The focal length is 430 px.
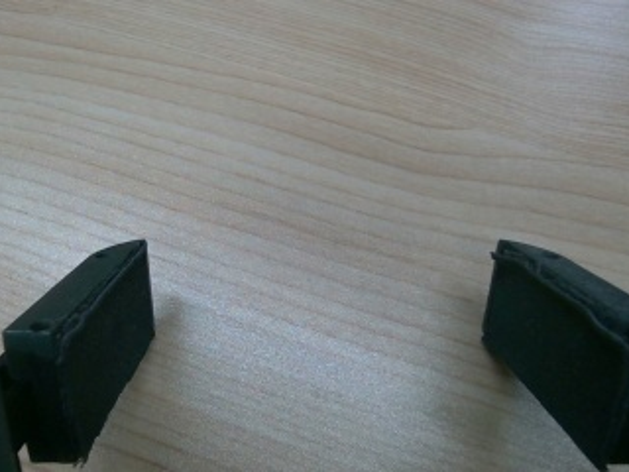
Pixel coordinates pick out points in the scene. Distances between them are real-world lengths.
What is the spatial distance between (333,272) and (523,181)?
0.204ft

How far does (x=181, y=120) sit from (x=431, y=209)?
0.079 meters

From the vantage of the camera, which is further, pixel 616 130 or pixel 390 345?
pixel 616 130

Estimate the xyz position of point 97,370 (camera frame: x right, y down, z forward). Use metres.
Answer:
(-0.034, 0.021, 0.063)

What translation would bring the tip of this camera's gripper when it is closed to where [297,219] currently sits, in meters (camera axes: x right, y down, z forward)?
(-0.005, -0.011, 0.002)

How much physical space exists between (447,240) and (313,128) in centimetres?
5.1

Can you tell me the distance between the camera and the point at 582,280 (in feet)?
0.234

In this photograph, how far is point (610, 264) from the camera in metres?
0.114

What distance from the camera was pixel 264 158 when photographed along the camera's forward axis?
12.4cm

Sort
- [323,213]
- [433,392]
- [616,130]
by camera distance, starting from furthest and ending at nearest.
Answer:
1. [616,130]
2. [323,213]
3. [433,392]

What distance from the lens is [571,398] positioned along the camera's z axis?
0.226ft

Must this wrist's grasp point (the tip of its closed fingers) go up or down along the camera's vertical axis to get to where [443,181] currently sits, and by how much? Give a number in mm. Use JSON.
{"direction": "up", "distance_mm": 22}

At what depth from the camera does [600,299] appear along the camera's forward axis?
0.066 m

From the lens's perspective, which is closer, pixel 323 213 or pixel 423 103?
pixel 323 213

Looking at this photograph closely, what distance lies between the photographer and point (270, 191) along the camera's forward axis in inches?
4.67

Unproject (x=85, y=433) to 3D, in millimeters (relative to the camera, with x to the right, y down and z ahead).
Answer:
(-34, 29, 61)

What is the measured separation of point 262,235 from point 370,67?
0.238ft

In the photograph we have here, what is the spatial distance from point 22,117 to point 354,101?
0.104 m

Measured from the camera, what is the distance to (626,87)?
146mm

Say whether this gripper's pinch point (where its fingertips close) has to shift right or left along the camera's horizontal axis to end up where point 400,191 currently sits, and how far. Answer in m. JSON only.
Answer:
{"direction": "right", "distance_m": 0.023}

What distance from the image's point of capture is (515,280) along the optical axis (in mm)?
79

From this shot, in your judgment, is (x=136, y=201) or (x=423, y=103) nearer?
(x=136, y=201)

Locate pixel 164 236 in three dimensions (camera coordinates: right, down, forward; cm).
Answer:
(-4.0, 0.0, 11.0)

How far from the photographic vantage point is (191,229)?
111mm

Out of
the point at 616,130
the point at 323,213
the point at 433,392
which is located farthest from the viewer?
the point at 616,130

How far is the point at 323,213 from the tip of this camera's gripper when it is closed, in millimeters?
13
